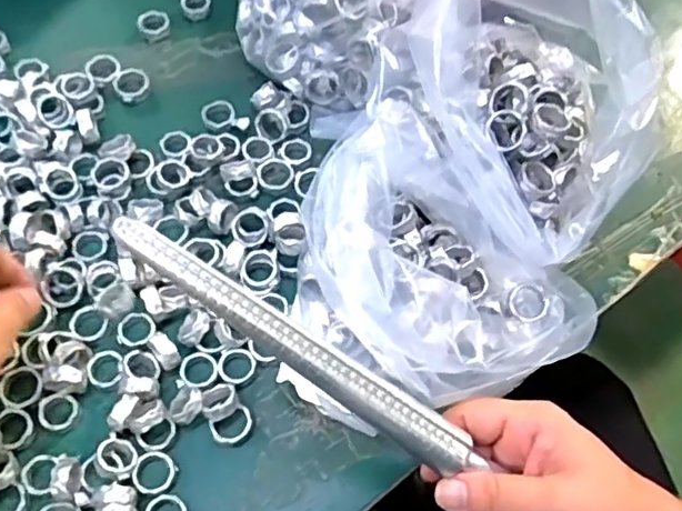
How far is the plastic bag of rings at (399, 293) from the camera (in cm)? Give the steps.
Edge pixels: (339, 141), (557, 361)
Physical size ≈ 16.6 cm
Size in pixels = √((557 − 339)² + (361 − 141)²) = 310 px
Focal length ≈ 650 px
Depth = focal length × physical size ÷ size in pixels = 650 × 16.6 ÷ 310 = 34.8 cm
